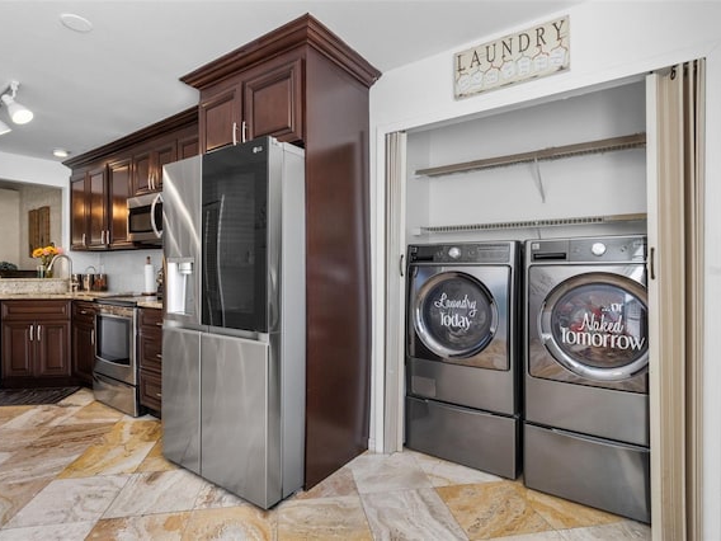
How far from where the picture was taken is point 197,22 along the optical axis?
2052mm

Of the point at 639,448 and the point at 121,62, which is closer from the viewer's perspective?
the point at 639,448

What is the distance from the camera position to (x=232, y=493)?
2.11 metres

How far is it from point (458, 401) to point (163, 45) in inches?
101

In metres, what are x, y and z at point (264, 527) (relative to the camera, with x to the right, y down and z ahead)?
(-0.43, 1.14, 1.86)

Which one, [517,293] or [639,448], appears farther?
[517,293]

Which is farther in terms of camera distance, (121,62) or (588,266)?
(121,62)

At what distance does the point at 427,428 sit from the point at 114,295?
3273mm

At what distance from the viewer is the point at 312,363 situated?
2.16 metres

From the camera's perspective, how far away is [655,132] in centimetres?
180

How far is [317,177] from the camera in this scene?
87.0 inches

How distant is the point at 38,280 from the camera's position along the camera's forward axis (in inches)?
178

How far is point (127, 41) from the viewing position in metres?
2.22

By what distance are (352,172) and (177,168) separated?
987 mm

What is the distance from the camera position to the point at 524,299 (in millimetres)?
2246

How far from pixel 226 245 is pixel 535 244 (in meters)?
1.58

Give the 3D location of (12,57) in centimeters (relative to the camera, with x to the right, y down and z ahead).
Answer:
(-202, -123, 238)

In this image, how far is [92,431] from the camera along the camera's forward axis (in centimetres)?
292

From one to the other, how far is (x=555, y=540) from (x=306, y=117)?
2248 mm

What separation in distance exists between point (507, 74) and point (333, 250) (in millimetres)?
1285

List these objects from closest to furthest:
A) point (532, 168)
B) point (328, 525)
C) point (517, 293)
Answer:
point (328, 525) < point (517, 293) < point (532, 168)

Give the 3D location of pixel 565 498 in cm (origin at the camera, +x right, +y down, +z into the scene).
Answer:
(101, 112, 211)

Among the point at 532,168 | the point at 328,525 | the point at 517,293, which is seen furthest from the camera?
the point at 532,168
